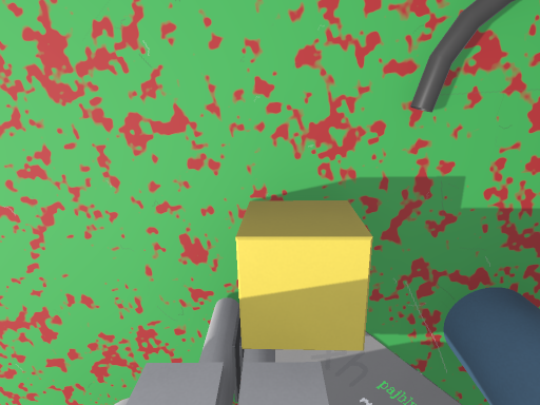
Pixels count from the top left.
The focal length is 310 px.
The distance between the camera and the block at [303, 275] comes out to 3 inches.
From pixel [449, 343] to pixel [200, 174] it is 4 inches.
Pixel [61, 74] has a depth from the camera of 4 inches.
The distance between the lens and pixel [319, 74] is 3 inches.
Pixel [456, 112] is at a depth of 3 inches.
In this image, the depth of pixel [482, 308] is roughly 4 inches.
Going straight from pixel [319, 74] to the block at [303, 275] covers 2 inches.
